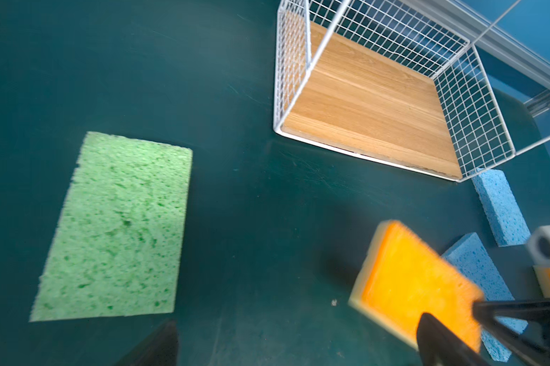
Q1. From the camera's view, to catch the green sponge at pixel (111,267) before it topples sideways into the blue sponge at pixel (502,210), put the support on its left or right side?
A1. right

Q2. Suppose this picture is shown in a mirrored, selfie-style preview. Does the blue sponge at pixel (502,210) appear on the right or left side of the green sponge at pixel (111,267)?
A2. left

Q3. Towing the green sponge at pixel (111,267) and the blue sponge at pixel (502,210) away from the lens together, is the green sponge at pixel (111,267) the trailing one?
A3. yes

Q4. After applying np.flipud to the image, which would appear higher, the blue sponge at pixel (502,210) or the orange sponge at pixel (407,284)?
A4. the orange sponge

